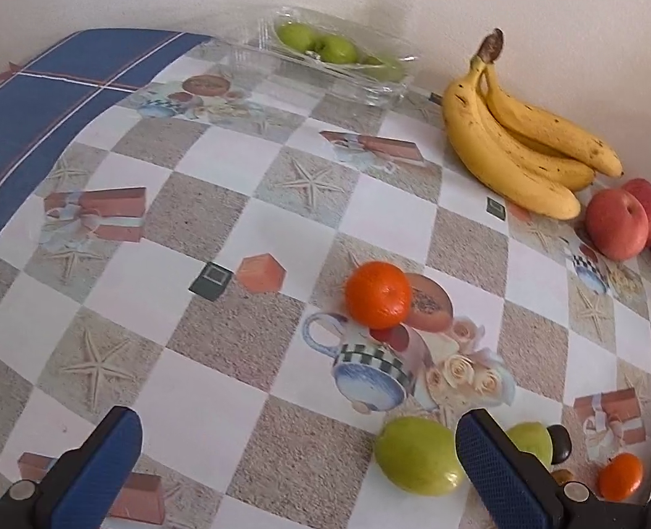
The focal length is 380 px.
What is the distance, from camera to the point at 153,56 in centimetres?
37.6

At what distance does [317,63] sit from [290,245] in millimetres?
166

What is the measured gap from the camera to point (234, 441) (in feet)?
0.585

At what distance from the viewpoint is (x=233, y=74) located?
0.362 m

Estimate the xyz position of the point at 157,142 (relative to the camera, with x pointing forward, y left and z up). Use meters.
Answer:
(0.279, 0.135, 0.103)

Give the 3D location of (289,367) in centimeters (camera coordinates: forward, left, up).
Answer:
(20.7, 2.0, -5.8)

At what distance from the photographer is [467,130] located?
30.4 cm

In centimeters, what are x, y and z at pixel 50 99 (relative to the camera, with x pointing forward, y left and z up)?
(31.6, 30.2, 19.7)

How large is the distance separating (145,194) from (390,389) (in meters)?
0.214

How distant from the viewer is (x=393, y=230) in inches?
10.66

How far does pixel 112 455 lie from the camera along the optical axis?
77 mm

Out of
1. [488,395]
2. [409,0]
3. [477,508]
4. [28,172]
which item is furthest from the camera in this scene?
[409,0]

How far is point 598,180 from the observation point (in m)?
0.380

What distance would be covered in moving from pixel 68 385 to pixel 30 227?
0.135 metres

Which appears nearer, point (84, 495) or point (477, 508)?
point (84, 495)

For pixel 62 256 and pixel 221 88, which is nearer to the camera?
pixel 62 256

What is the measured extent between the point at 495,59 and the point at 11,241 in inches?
17.42

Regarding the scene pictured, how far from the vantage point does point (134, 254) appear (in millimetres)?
227

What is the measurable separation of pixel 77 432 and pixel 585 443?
1.091 ft

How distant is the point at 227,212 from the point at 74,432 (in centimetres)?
17.4

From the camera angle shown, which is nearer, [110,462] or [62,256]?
[110,462]

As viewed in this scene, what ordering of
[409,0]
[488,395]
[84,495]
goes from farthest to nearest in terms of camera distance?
[409,0] → [488,395] → [84,495]

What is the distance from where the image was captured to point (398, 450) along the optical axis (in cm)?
16.2
